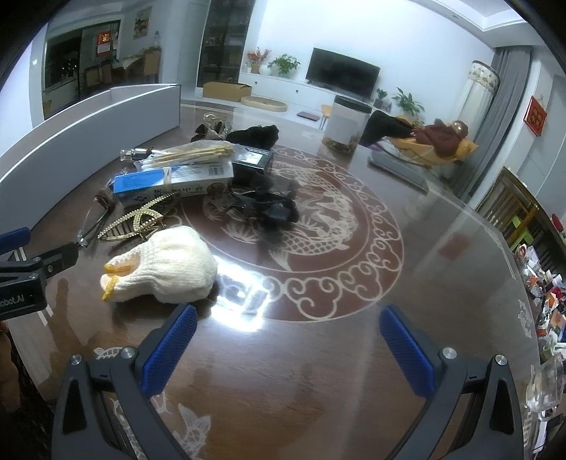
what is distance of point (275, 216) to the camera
About 22.2 cm
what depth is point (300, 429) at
About 11.5 cm
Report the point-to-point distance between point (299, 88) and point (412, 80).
About 147.9 cm
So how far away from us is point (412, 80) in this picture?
About 177.6 cm
